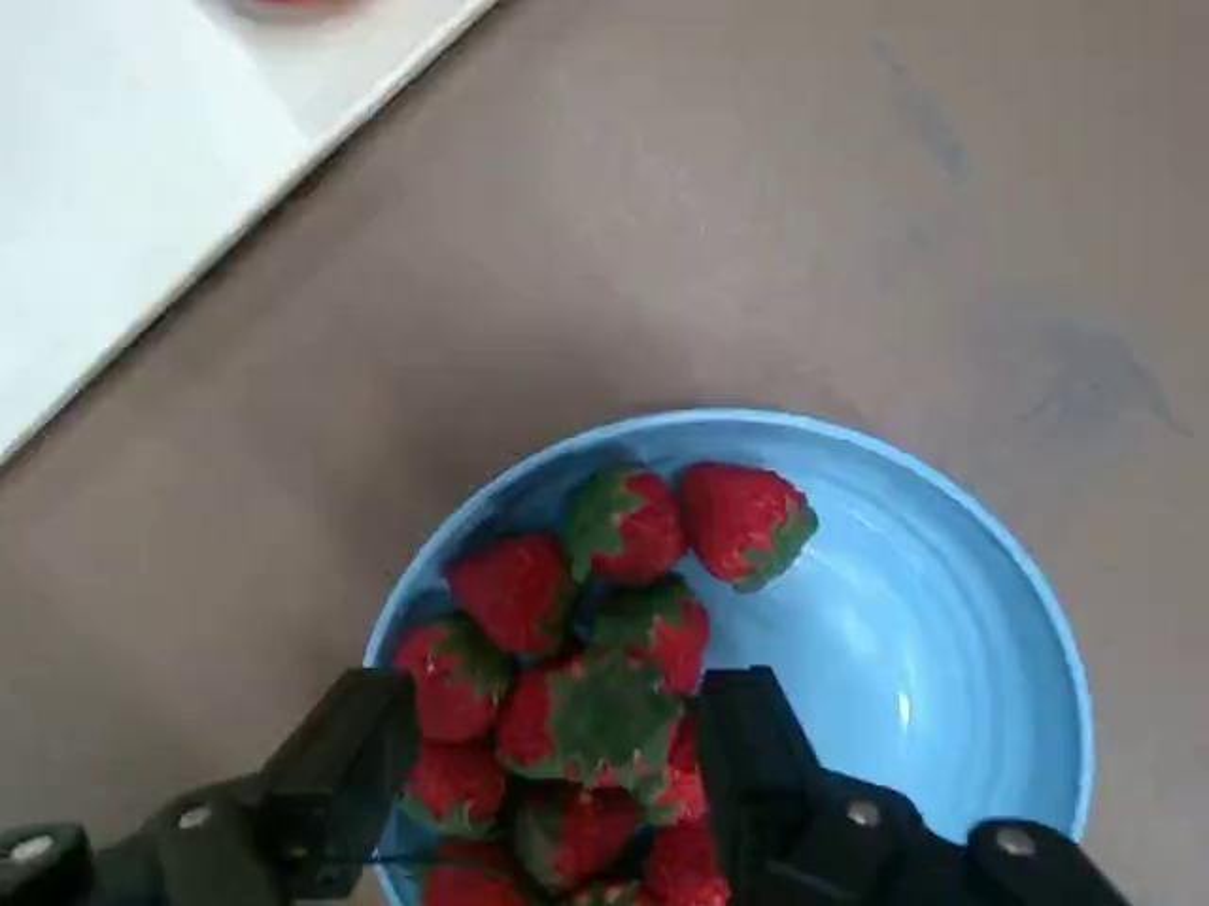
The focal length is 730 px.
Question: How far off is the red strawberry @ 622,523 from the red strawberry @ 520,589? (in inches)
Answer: About 1.3 inches

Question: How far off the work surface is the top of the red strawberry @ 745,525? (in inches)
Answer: About 1.3 inches

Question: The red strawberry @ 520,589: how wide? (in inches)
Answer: About 1.1 inches

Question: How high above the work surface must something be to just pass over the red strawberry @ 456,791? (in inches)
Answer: About 1.2 inches

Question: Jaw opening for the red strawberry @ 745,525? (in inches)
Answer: About 1.4 inches

